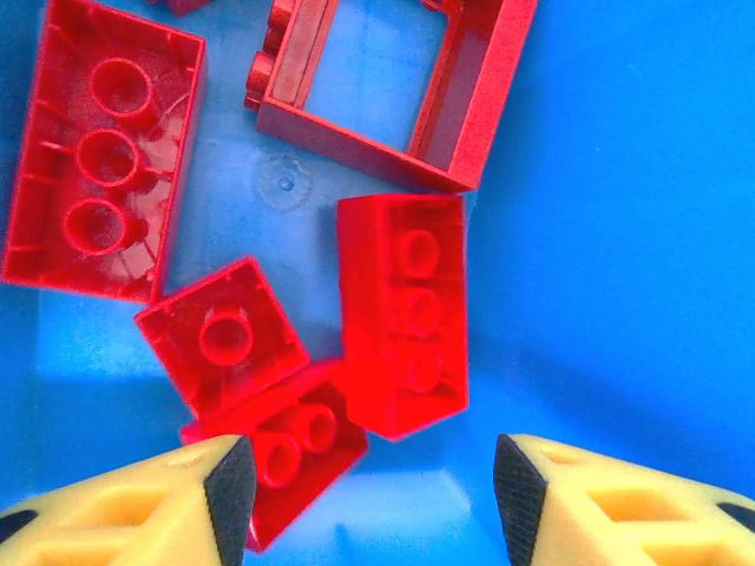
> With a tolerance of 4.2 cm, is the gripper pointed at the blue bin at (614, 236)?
Nope.
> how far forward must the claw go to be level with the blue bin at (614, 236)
Approx. 3.0 cm.
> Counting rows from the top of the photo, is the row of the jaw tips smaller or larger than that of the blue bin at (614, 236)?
Larger.
